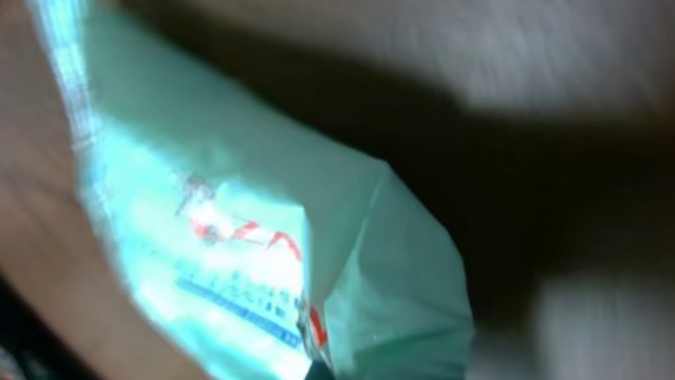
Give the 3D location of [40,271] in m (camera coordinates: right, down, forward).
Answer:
(-0.174, 0.048, 0.307)

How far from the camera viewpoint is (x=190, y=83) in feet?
0.380

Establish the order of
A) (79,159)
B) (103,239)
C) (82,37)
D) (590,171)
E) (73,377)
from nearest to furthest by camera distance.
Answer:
(590,171) < (82,37) < (79,159) < (103,239) < (73,377)

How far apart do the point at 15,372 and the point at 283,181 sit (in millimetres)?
410

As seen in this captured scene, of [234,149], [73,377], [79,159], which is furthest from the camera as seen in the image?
[73,377]

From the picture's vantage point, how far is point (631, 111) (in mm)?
66

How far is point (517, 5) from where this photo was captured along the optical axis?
6.8 cm

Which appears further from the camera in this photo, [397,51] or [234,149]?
[234,149]

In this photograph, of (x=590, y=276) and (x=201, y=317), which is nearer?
(x=590, y=276)

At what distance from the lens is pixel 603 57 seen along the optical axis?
0.065 m

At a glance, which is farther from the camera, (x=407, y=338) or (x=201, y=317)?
(x=201, y=317)

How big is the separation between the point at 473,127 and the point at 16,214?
0.903ft

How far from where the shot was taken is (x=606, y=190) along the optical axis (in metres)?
0.072

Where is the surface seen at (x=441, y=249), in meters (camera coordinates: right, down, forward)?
(0.018, 0.010, 0.085)

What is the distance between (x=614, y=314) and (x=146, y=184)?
10.3cm

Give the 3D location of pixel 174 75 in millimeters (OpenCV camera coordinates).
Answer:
(-37, -26, 118)

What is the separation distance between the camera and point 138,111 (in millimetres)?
119

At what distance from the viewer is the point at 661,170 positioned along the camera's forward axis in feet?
0.218

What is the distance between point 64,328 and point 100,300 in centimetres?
10.8

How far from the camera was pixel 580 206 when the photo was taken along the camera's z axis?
0.250 feet

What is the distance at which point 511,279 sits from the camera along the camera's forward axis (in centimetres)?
9.1

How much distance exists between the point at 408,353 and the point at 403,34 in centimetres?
4.9

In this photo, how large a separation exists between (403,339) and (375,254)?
1.4cm
